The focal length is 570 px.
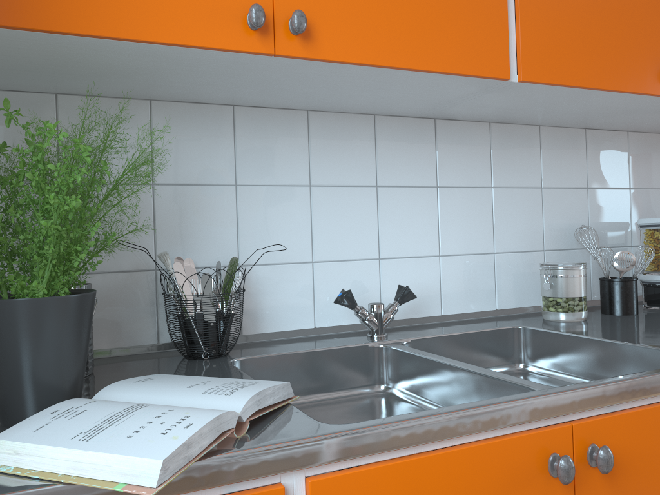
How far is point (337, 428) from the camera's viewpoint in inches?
27.1

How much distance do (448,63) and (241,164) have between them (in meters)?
0.51

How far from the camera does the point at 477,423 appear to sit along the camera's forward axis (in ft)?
2.47

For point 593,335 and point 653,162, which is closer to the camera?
point 593,335

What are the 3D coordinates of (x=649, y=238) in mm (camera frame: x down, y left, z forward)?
(-9, -966, 1640)

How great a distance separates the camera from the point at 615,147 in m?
1.82

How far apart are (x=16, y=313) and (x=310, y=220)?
79cm

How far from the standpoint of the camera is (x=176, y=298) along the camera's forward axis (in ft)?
3.93

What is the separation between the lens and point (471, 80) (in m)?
1.19

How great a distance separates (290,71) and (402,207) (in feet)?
1.81

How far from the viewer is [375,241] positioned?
1463 millimetres

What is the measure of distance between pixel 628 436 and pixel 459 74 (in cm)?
71

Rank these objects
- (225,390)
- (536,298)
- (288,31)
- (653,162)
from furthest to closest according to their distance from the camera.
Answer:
(653,162) → (536,298) → (288,31) → (225,390)

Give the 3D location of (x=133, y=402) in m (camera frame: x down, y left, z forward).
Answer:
(0.21, 0.23, 0.74)

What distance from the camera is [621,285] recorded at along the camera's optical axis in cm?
153

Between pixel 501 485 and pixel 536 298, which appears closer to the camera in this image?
pixel 501 485

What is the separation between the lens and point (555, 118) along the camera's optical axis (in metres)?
1.61

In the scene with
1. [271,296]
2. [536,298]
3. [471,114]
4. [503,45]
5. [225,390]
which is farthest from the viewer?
[536,298]

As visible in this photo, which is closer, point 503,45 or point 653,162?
point 503,45

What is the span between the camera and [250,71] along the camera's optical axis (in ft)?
3.50

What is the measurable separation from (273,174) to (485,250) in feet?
2.15

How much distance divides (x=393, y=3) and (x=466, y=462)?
81 centimetres

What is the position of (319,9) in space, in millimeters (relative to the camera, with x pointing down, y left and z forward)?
(-410, -11, 1013)
